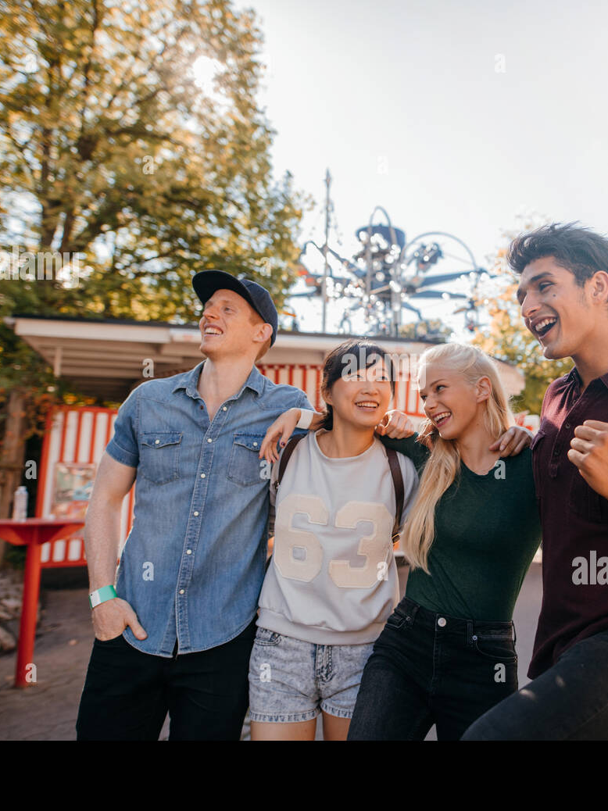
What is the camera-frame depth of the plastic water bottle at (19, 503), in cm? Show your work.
Opposite edges: (21, 485), (19, 521)
Physical size across the view ≈ 36.9 cm
Size in pixels = √((21 − 19)² + (521 − 485)²) = 36 px
Focal length ≈ 590 px
Distance = focal length × physical size ÷ size in pixels = 590 × 36.9 ÷ 36 = 604.8 cm
